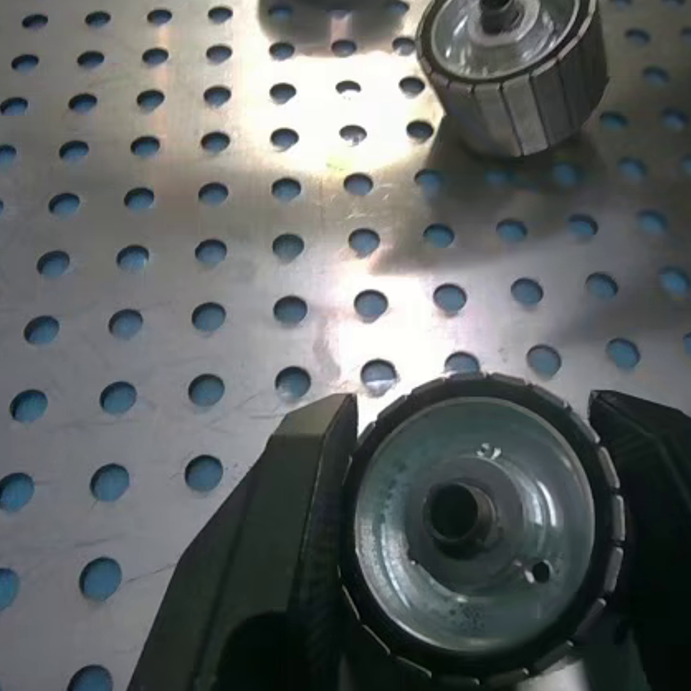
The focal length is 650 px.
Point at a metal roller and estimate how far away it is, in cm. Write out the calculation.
Position in the image: (513, 60)
Endpoints: (424, 68), (603, 44)
Size in the image = sqrt((603 - 424)^2 + (68 - 44)^2) = 181 px
Real size: about 3.6 cm
Distance from the camera = focal length * real size / size in the image = 650 * 3.6 / 181 = 12.9 cm
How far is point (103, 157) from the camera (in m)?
0.14
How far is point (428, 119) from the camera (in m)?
0.15
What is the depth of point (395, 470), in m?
0.09
